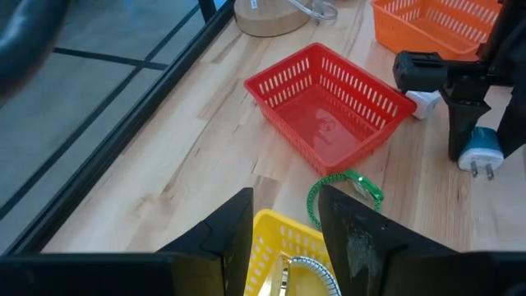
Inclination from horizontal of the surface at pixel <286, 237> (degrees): 76
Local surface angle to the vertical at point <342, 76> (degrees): 11
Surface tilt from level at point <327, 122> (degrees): 0
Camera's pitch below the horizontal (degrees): 53
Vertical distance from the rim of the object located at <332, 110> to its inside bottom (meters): 0.051
